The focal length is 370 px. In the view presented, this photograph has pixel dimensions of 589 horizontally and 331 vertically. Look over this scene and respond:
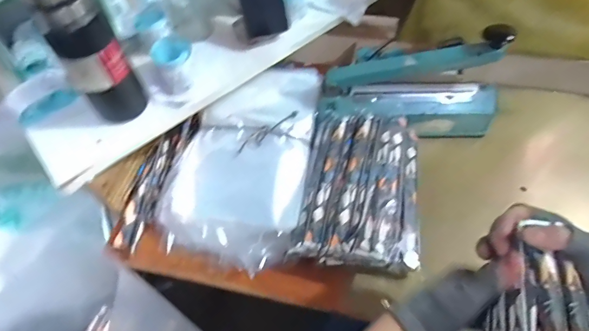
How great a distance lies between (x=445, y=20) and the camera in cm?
72.8

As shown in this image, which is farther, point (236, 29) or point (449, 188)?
point (449, 188)

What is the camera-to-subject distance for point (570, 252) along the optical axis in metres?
0.32

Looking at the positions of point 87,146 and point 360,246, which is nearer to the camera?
point 360,246

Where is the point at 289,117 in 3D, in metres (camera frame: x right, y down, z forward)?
(-0.009, -0.081, 0.620)

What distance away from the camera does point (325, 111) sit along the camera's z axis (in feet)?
2.08

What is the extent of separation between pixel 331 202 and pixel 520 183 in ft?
1.75

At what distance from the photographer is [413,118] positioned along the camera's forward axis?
25.25 inches

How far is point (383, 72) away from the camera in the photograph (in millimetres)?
624

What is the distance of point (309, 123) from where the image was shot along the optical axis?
0.64 meters

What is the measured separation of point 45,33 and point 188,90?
7.86 inches

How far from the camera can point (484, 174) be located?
0.83 m

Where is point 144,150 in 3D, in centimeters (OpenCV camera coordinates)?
(-26.3, -2.6, 64.4)

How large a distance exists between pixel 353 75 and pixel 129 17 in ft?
1.35

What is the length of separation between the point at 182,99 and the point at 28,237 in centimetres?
45.1

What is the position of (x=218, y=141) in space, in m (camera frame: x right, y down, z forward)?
(-0.127, -0.039, 0.613)

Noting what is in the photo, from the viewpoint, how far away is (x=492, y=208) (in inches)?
34.86

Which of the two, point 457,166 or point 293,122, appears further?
point 457,166

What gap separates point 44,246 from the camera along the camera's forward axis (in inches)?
28.43

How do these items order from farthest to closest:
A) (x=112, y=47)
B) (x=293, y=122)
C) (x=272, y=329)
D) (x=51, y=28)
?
(x=272, y=329) → (x=293, y=122) → (x=112, y=47) → (x=51, y=28)

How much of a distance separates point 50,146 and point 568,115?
3.025 feet

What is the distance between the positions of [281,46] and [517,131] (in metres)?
0.49

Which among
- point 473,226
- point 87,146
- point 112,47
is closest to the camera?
point 112,47
